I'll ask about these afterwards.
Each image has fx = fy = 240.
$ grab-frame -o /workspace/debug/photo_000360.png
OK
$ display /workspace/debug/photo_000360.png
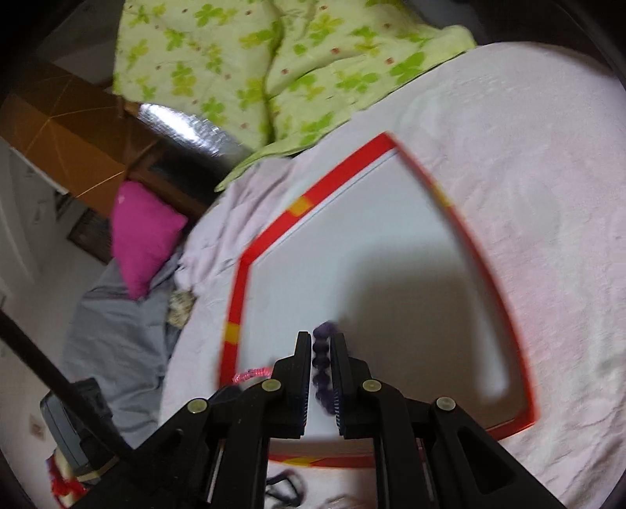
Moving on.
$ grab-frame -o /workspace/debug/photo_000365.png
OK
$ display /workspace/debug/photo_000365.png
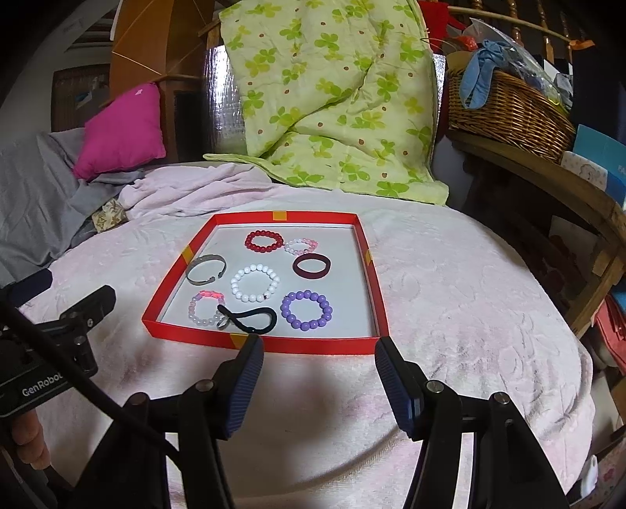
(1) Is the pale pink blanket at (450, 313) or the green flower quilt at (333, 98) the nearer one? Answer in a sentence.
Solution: Comparing the pale pink blanket at (450, 313) and the green flower quilt at (333, 98), the smaller distance from the camera belongs to the pale pink blanket.
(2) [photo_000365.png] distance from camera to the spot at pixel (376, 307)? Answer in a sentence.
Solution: The z-distance from the camera to the spot at pixel (376, 307) is 27cm.
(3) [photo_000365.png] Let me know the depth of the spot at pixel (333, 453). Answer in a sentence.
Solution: From the lens, the spot at pixel (333, 453) is about 15cm away.
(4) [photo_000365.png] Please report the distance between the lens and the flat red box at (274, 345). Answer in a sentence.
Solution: The flat red box at (274, 345) has a depth from the camera of 22cm.
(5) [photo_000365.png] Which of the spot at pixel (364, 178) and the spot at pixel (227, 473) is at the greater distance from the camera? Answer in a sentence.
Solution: Comparing the spot at pixel (364, 178) with the spot at pixel (227, 473), the object at greater depth is the spot at pixel (364, 178).
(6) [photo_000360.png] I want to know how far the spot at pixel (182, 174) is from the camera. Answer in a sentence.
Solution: The range from the camera to the spot at pixel (182, 174) is 83cm.
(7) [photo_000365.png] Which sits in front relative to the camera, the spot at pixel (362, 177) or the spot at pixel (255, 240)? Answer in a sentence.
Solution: Comparing the spot at pixel (362, 177) with the spot at pixel (255, 240), the nearer to the camera is the spot at pixel (255, 240).
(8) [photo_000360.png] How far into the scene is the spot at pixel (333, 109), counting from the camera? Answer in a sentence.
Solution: From the lens, the spot at pixel (333, 109) is about 45cm away.
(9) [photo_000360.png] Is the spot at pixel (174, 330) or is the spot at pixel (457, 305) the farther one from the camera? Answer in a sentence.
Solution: Comparing the spot at pixel (457, 305) and the spot at pixel (174, 330), the more distant object is the spot at pixel (174, 330).
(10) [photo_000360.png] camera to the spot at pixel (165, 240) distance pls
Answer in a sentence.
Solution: In camera coordinates, the spot at pixel (165, 240) has a depth of 68cm.
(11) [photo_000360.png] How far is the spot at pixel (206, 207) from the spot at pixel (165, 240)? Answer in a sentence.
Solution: The Euclidean distance from the spot at pixel (206, 207) to the spot at pixel (165, 240) measures 26cm.
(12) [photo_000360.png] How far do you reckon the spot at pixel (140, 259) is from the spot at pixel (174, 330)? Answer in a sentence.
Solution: The distance separating the spot at pixel (140, 259) and the spot at pixel (174, 330) is roughly 30cm.
